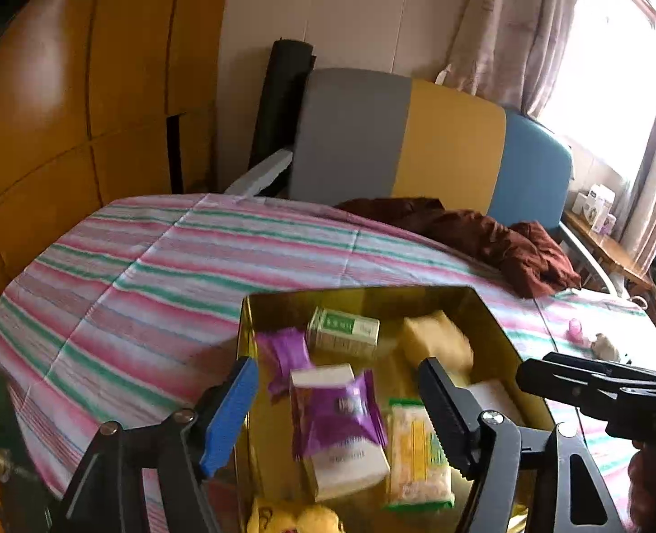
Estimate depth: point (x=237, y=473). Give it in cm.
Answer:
14 cm
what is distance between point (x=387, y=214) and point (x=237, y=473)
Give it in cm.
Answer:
63 cm
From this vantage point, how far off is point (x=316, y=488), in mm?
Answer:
135 mm
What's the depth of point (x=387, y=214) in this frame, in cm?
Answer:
67 cm
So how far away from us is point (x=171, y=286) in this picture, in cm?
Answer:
34 cm
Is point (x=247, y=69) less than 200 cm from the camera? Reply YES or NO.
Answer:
YES
